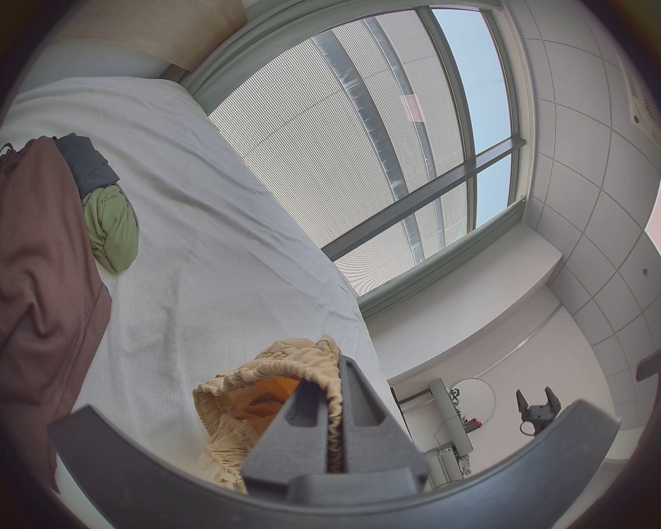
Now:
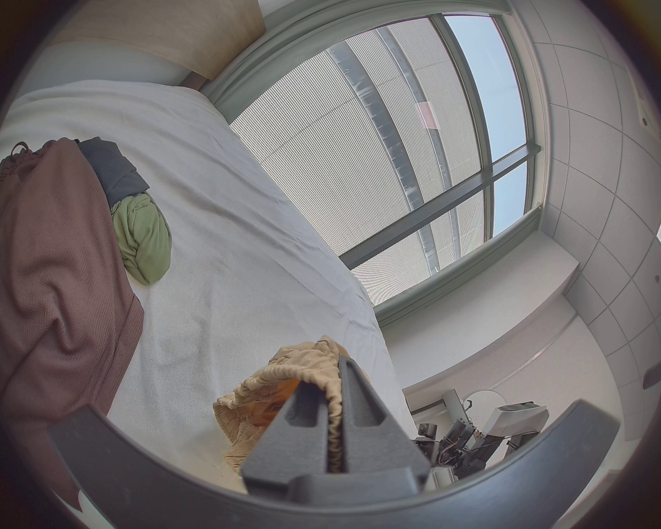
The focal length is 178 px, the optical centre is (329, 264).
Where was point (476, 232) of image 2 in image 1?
[461, 225]
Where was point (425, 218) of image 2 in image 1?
[407, 209]
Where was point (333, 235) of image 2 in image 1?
[317, 227]
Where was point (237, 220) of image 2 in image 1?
[209, 210]
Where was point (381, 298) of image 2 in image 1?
[366, 289]
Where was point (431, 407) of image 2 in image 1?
[417, 396]
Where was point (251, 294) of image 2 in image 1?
[221, 284]
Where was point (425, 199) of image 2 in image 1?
[409, 192]
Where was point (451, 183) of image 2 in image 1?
[436, 176]
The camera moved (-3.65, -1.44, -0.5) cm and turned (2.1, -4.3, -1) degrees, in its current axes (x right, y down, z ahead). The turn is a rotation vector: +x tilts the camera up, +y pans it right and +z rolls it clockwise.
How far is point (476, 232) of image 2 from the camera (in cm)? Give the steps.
Match in image 1: (461, 225)
Lens distortion: too large to triangulate
Estimated depth ≈ 165.4 cm
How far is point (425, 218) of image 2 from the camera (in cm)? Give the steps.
Match in image 1: (407, 209)
Lens distortion: too large to triangulate
Estimated depth ≈ 137.0 cm
